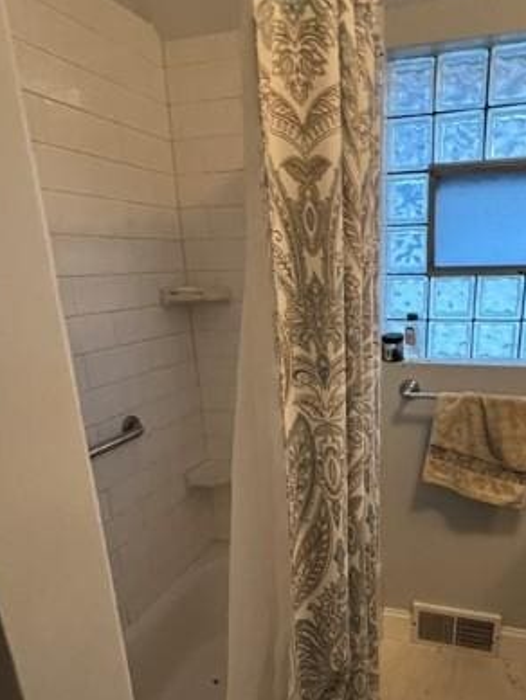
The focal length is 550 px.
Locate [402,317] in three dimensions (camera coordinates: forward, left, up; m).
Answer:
(1.96, -0.51, 0.09)

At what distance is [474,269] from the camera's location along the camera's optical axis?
184 cm

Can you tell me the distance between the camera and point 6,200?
0.46 meters

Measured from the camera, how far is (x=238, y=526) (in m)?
1.01

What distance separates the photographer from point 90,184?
5.73 feet

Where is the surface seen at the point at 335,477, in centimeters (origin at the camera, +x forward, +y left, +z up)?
(106, -15, -26)

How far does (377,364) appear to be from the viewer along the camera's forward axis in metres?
1.31

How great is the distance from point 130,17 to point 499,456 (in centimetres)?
174

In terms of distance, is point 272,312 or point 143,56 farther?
point 143,56

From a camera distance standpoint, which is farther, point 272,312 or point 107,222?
point 107,222

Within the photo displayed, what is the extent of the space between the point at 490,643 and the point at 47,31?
2341mm

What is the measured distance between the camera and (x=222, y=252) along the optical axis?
2.07 meters

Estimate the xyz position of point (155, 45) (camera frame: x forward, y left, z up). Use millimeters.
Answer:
(2040, 310, 908)

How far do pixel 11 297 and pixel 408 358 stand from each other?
63.4 inches

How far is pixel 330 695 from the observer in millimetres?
1135

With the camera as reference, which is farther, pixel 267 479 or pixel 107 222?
pixel 107 222

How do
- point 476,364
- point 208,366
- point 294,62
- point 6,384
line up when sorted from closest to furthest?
point 6,384 < point 294,62 < point 476,364 < point 208,366

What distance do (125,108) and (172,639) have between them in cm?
170

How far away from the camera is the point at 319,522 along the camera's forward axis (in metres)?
1.07

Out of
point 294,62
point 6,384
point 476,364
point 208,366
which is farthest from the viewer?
point 208,366

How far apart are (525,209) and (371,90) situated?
0.77m

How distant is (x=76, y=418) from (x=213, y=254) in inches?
64.1

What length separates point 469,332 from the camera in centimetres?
189
